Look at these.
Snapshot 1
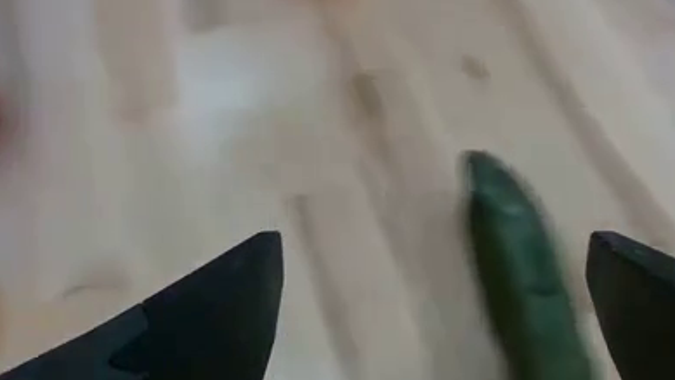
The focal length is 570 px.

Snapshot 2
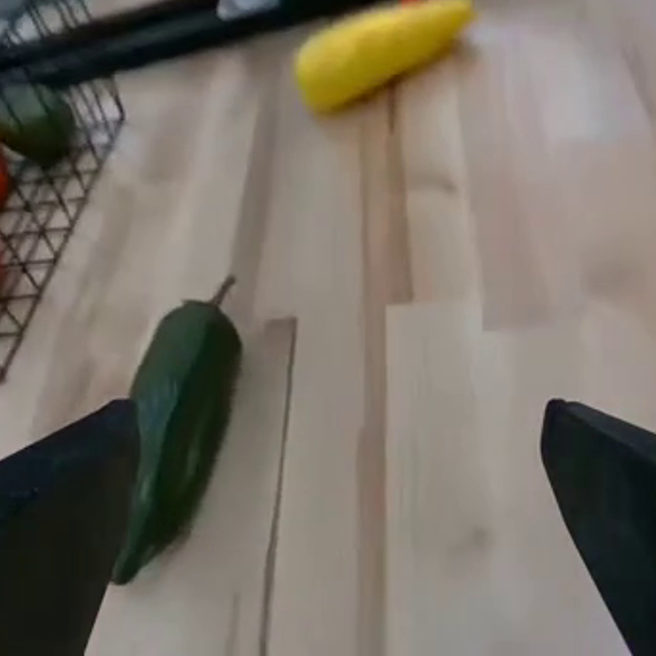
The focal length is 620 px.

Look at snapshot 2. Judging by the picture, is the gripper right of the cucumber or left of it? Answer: right
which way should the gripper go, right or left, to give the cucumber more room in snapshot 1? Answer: left
